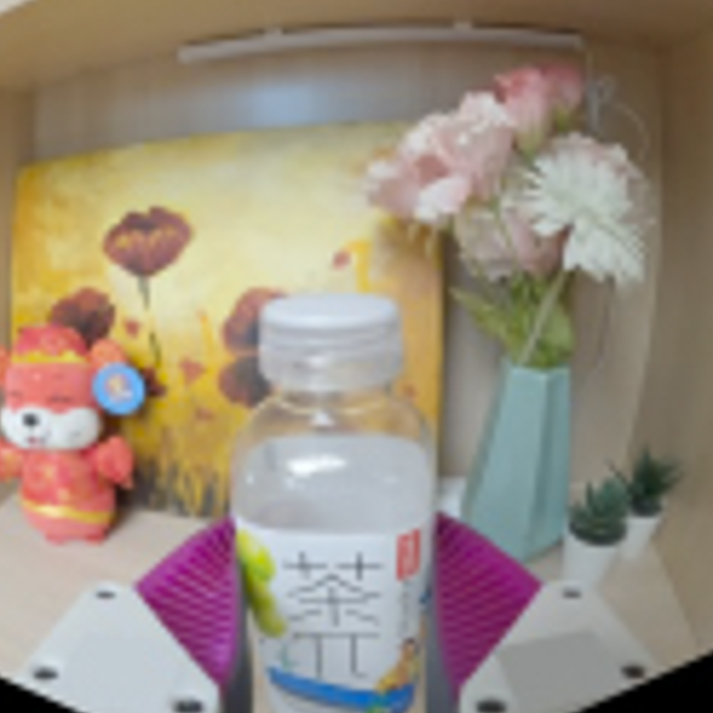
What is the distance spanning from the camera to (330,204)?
0.442m

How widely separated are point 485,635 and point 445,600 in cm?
1.6

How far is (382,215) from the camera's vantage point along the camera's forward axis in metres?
0.437

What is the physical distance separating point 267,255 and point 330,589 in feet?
1.253

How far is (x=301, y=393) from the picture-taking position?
11.4cm

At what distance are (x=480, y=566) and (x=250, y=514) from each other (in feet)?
0.192

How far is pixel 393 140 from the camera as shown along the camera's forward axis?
42.6 centimetres

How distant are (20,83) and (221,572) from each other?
1.994ft

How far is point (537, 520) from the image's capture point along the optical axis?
39.8 cm

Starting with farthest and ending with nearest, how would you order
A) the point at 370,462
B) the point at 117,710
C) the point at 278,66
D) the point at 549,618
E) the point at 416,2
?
the point at 278,66 → the point at 416,2 → the point at 370,462 → the point at 549,618 → the point at 117,710

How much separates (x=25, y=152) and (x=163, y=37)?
0.856 feet

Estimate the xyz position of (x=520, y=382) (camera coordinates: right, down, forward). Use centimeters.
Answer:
(12.5, 2.1, 37.1)

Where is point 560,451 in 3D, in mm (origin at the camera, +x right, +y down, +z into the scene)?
(169, 80, 388)

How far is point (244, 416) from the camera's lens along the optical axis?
476mm

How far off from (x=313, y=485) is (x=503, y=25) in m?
0.463

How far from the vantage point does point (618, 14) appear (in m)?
0.303

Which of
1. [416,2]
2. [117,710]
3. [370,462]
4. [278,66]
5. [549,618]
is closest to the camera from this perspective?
[117,710]

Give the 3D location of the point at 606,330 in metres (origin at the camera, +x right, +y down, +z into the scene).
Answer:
(0.271, -0.023, 0.497)

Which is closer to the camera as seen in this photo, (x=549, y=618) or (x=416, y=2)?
(x=549, y=618)

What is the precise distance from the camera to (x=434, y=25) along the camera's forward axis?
0.393 meters

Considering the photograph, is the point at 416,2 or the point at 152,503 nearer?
the point at 416,2

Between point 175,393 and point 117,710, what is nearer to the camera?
point 117,710

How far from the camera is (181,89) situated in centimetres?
46.7
